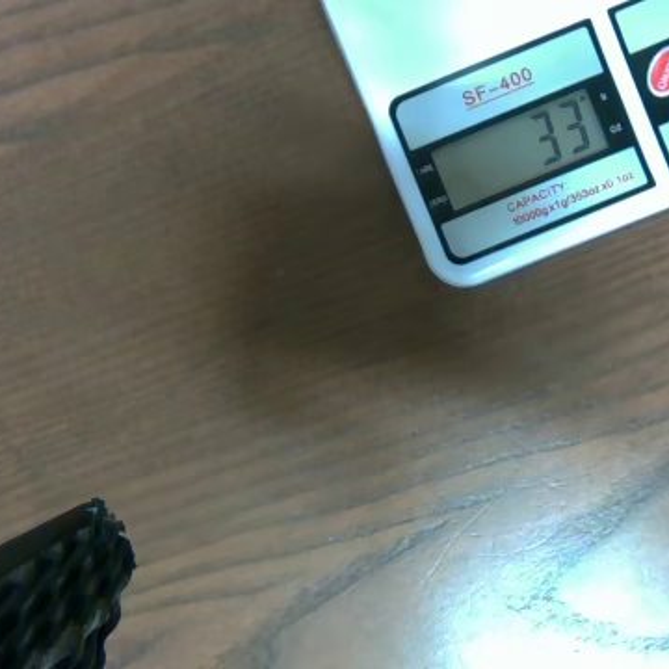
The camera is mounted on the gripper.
Operator: Is the separation between the scale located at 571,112 and the tool tip below 6.7 cm?
1. Yes 2. No
Robot: 2
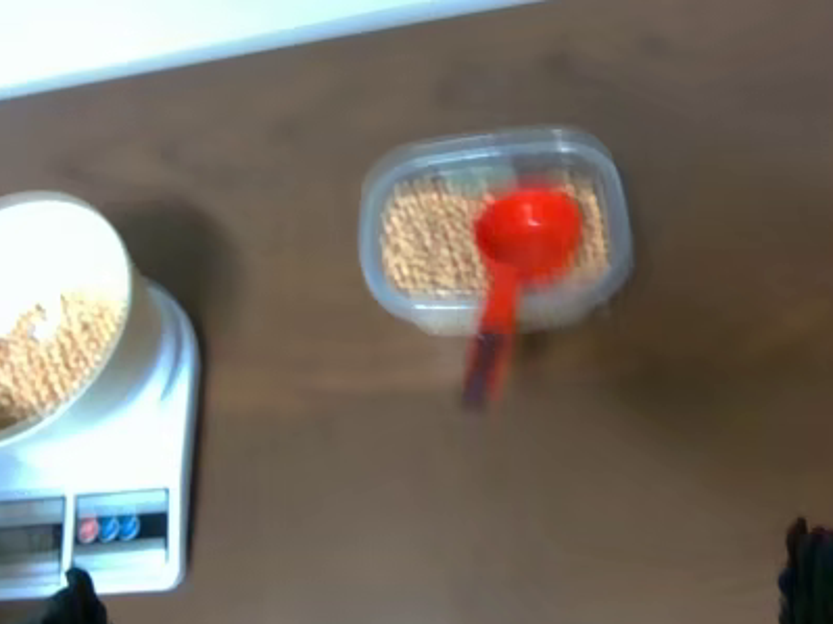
Operator: Is the separation between the scoop located at 527,226 and the tool tip below 70 cm?
1. No 2. Yes
Robot: 2
